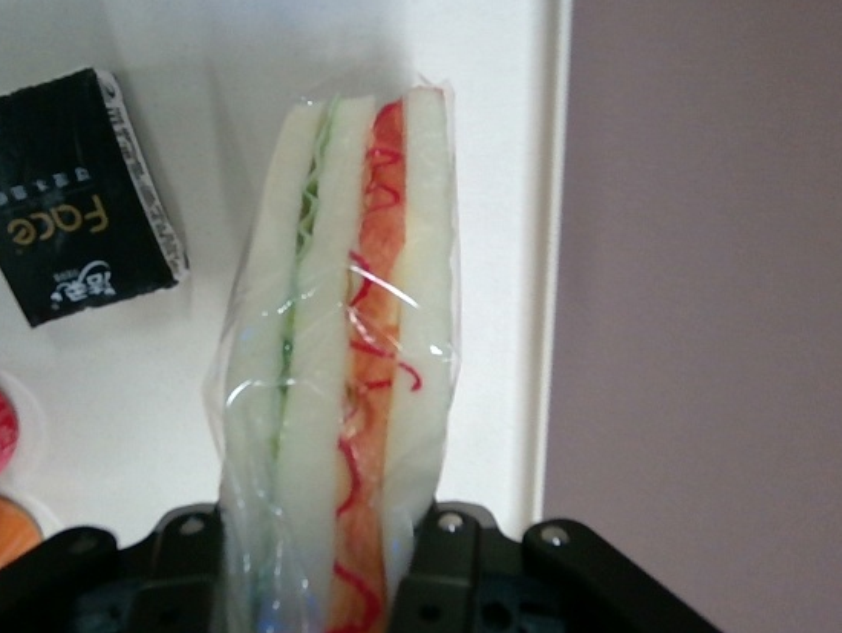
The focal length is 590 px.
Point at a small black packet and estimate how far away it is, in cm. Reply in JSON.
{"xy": [43, 158], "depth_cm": 17.9}
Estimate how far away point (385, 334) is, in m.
0.121
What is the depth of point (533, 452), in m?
0.247
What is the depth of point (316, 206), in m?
0.135
